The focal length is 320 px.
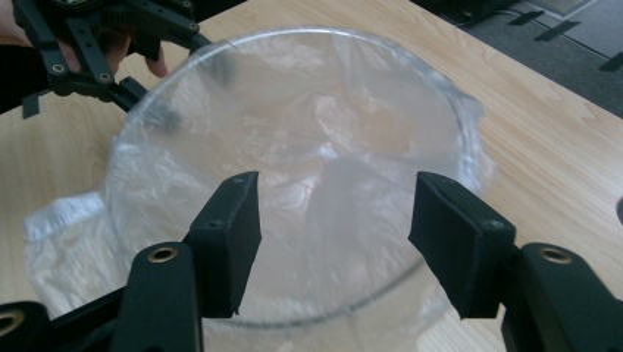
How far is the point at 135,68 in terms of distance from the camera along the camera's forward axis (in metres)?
0.452

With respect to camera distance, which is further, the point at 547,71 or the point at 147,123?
the point at 547,71

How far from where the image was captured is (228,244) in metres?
0.070

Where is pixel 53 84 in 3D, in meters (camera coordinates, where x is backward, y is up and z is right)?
(-0.179, 0.052, -0.145)

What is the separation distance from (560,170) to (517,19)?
1.461 meters

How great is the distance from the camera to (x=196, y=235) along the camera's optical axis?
0.069 meters

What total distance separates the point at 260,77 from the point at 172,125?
61 mm

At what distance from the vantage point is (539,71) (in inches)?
47.95

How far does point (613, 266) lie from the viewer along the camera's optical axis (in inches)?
9.74

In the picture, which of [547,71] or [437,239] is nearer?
[437,239]

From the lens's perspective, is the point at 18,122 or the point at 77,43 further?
the point at 18,122

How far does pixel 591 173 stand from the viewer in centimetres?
29.0

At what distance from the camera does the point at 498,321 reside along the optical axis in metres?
0.235

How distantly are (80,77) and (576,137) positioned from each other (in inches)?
16.36

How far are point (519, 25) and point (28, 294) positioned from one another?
69.10 inches

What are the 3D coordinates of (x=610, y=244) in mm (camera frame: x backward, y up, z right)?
(-256, -55, 242)

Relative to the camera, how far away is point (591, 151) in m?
0.301

